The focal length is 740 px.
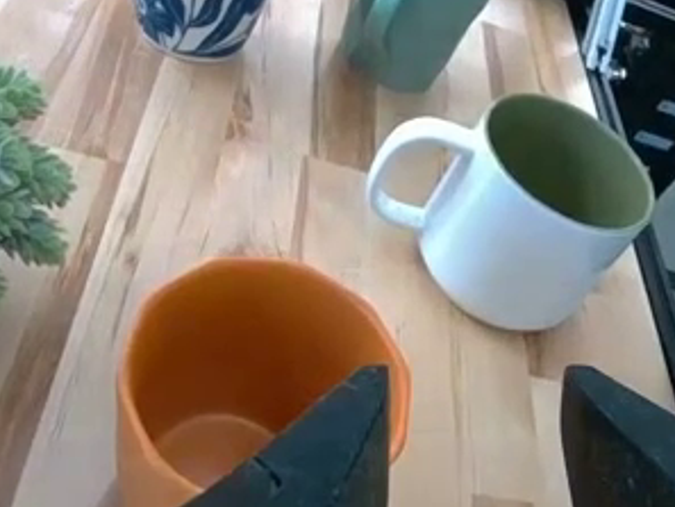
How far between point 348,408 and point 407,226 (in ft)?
1.023

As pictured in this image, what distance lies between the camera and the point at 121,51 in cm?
44.2

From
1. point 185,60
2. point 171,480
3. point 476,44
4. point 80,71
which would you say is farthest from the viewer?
point 476,44

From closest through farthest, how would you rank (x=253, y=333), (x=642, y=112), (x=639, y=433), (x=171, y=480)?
1. (x=639, y=433)
2. (x=171, y=480)
3. (x=253, y=333)
4. (x=642, y=112)

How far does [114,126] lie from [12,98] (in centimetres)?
15.3

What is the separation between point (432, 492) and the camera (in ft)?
1.047

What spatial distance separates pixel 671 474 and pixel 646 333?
1.274 ft

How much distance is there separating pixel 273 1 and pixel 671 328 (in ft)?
1.131

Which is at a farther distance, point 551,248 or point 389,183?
point 389,183

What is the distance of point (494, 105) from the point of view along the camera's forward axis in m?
0.360

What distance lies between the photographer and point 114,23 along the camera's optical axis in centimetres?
45.5

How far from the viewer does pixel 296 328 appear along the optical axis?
0.266 metres

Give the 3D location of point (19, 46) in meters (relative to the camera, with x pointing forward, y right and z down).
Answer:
(0.419, -0.170, -0.111)

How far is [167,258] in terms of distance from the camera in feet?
1.175

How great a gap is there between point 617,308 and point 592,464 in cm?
37.0

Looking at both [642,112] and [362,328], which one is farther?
[642,112]

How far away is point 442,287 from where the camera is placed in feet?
1.306

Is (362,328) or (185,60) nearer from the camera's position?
(362,328)

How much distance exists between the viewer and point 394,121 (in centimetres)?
47.9

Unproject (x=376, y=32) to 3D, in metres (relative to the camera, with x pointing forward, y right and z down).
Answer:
(0.458, 0.025, -0.136)

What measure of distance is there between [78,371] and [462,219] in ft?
0.615

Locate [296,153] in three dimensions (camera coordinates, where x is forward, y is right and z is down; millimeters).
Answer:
(431, -22, -57)

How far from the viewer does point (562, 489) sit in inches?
13.33
